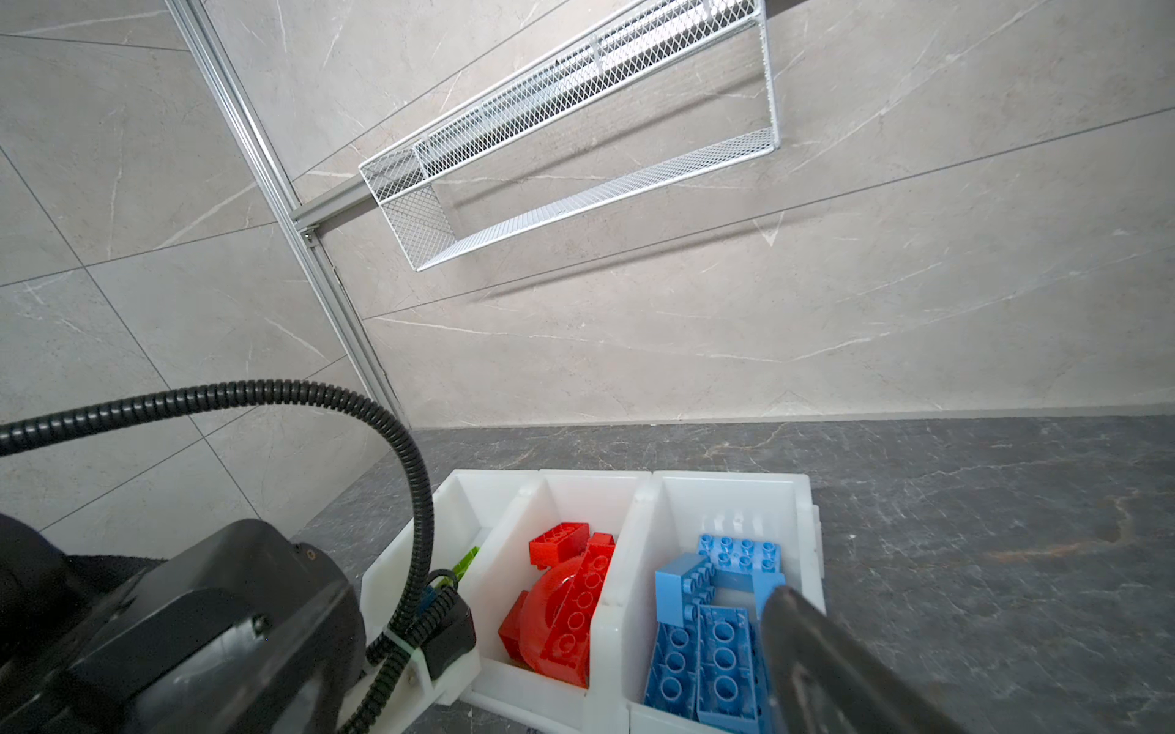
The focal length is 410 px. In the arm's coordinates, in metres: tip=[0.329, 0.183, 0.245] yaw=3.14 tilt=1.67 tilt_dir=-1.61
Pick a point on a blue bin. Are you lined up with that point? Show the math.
Blue bin: at (732, 502)
Where the gripper would land if lowered straight down: below the image
Error right in the image: about 0.097 m
Error up in the image: about 0.203 m
Image right, in the arm's axes = (cos(yaw), sin(yaw)) = (cos(3.14), sin(3.14)) = (-1.000, 0.002)
Image up, in the arm's axes = (-sin(yaw), cos(yaw)) = (-0.002, -1.000)
Move = error right * image right + error up * image up = 0.097 * (-1.000, 0.002) + 0.203 * (-0.002, -1.000) = (-0.097, -0.203) m
New position = tip + move = (0.329, 0.183) + (-0.097, -0.203) = (0.232, -0.020) m
Length of the move = sqrt((-0.097)^2 + (-0.203)^2) = 0.225 m
Lined up (within 0.02 m)? 0.225 >= 0.02, so no
